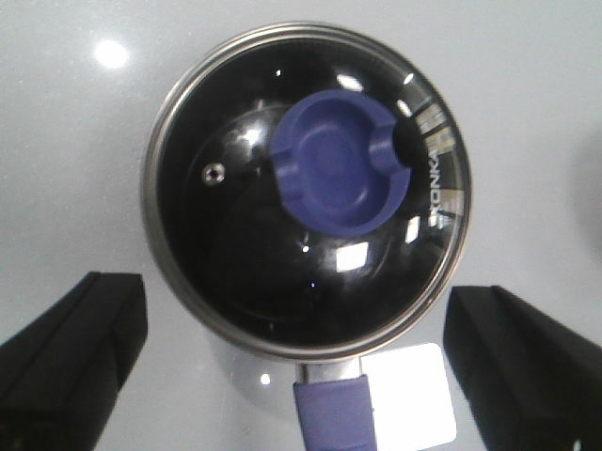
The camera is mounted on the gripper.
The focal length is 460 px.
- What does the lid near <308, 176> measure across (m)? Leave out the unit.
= 0.167
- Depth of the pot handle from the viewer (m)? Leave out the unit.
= 0.228
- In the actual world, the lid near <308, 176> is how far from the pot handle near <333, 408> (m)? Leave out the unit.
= 0.119
